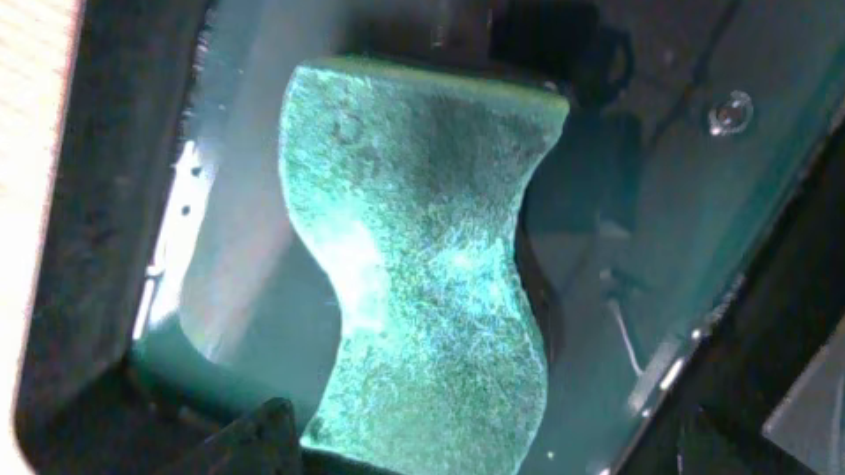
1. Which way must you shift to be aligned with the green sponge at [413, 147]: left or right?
Left, as far as I can tell.
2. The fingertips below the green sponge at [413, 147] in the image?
Yes.
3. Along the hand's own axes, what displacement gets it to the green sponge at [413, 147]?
The gripper should go 1.7 cm left, 3.0 cm up and 6.0 cm forward.
